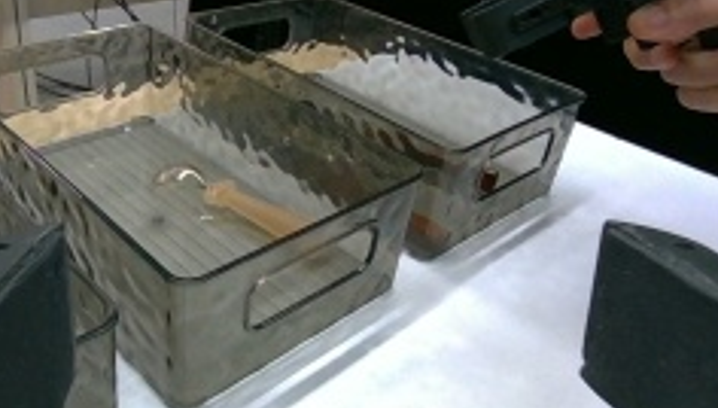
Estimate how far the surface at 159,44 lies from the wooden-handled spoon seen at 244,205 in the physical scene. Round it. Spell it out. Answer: Fifteen centimetres
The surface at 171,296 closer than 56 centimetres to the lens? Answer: Yep
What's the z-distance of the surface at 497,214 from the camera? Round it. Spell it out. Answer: Forty-five centimetres
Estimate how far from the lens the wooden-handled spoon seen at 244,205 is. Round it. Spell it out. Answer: Forty-one centimetres
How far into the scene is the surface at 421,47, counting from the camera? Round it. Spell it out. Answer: Fifty-four centimetres
